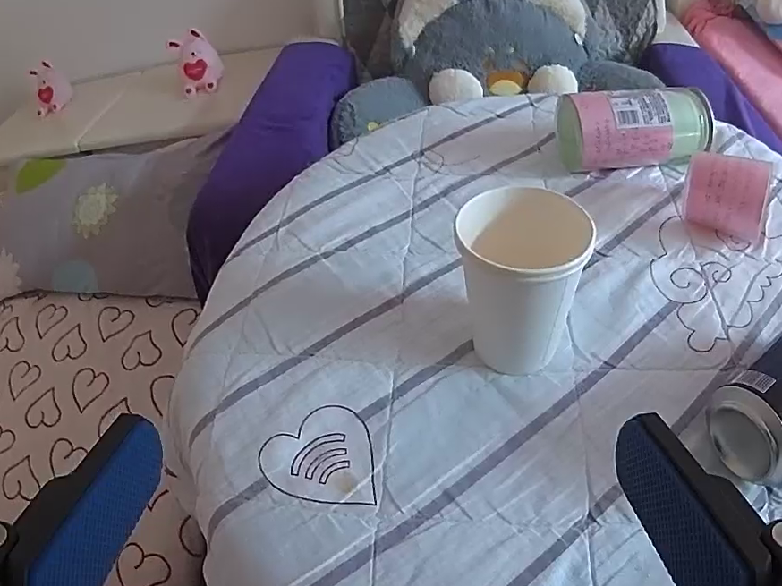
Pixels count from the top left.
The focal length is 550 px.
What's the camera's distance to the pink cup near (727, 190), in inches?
14
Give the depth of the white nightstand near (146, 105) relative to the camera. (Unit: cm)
126
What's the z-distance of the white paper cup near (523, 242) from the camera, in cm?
32
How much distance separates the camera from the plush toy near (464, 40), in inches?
38
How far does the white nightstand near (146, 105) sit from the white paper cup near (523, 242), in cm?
122
